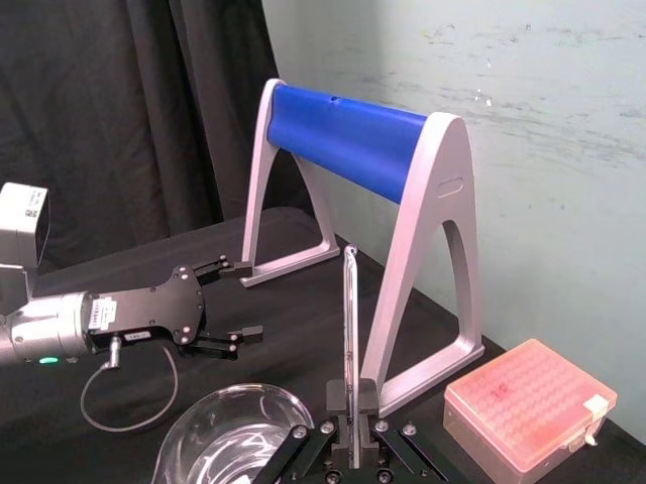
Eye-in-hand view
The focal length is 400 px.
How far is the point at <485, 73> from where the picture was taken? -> 657 mm
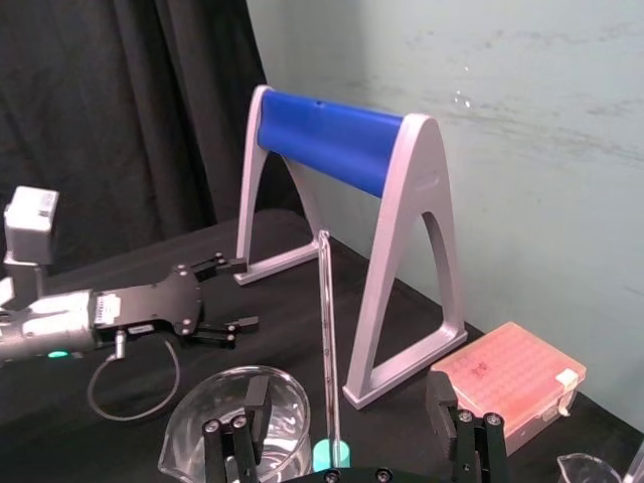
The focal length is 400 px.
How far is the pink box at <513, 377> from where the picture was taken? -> 356 mm
